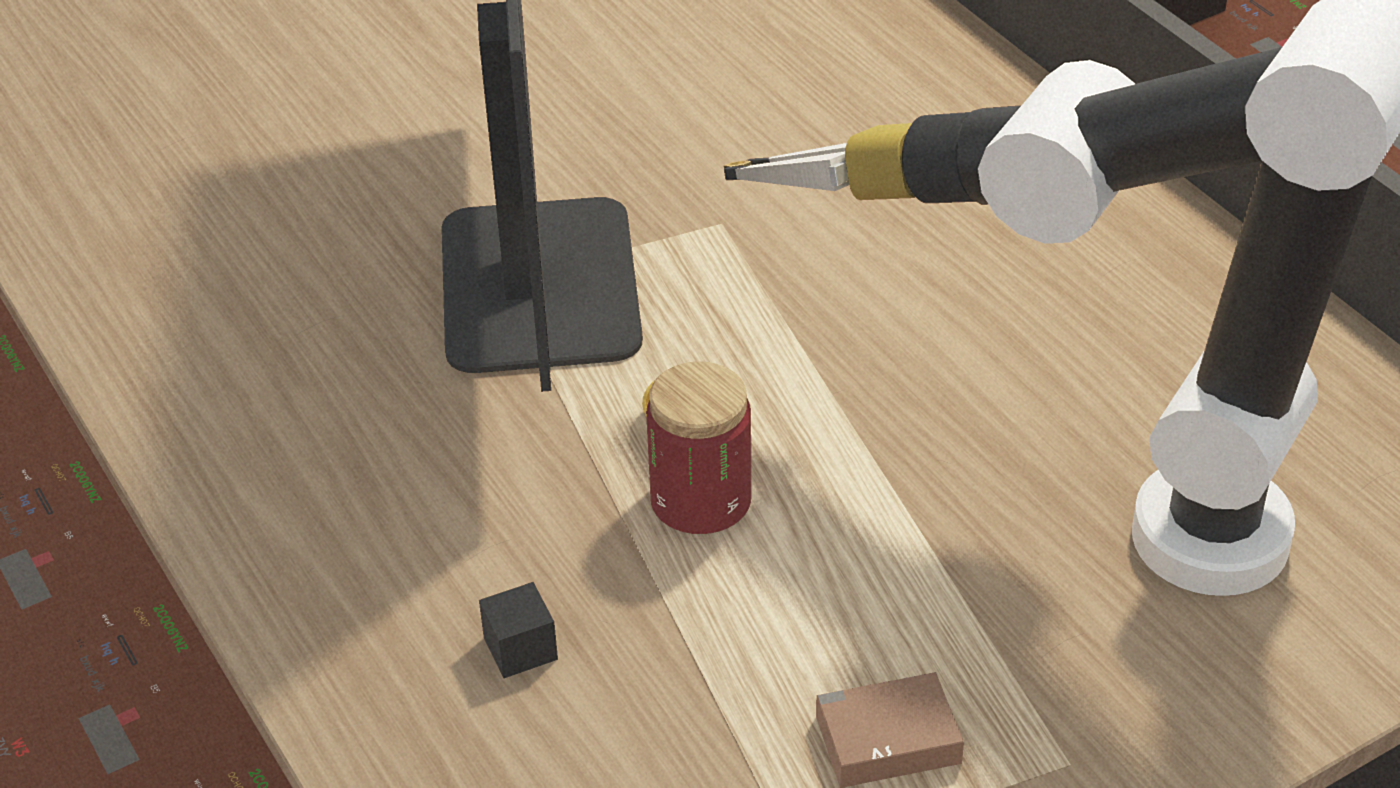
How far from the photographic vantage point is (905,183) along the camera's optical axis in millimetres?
1640

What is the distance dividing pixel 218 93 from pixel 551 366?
541 mm

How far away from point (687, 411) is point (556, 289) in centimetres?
31.9

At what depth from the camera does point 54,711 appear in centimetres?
242.5

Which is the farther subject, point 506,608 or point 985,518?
point 985,518

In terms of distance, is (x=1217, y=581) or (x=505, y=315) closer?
(x=1217, y=581)

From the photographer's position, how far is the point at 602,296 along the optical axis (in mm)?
1944

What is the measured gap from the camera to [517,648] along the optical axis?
64.21 inches

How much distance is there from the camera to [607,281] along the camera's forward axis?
1959 millimetres

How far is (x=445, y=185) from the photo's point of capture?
208.2 centimetres

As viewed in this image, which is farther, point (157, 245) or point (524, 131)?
point (157, 245)

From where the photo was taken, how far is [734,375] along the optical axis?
5.588 feet

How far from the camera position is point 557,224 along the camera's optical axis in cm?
201.8

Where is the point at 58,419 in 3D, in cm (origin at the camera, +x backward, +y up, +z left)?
(-276.3, -3.2, 79.9)

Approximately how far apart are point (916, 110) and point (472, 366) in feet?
1.80

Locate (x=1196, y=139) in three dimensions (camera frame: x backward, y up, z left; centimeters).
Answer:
(-146.9, 16.9, -32.9)

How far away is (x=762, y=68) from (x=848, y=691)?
0.82 m
